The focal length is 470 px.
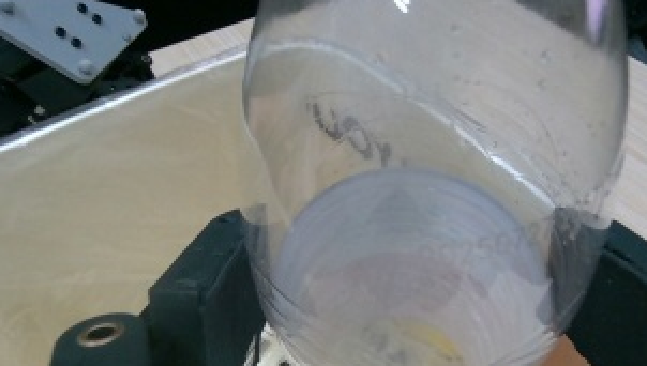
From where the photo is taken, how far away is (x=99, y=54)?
0.233m

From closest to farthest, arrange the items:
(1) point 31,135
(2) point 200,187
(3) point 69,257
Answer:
(1) point 31,135
(3) point 69,257
(2) point 200,187

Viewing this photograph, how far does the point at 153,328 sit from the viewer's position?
0.226 ft

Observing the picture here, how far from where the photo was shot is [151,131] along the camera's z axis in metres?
0.171

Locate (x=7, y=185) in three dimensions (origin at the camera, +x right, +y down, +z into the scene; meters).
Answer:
(-0.096, 0.001, 0.151)

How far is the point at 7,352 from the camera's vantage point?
167 millimetres

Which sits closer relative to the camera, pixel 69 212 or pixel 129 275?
pixel 69 212

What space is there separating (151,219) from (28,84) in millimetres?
103

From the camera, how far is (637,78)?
0.393 m

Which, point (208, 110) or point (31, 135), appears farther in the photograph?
point (208, 110)

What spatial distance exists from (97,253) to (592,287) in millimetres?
172

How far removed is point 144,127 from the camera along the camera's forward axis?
0.556 feet

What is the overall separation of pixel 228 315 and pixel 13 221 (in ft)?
0.384

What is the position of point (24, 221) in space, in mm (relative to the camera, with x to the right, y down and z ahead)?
(-96, 13, 160)

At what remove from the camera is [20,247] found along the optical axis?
0.534 ft

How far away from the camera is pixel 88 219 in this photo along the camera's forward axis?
0.576ft

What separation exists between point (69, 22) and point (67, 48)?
0.047 feet

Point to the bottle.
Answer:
[427, 163]
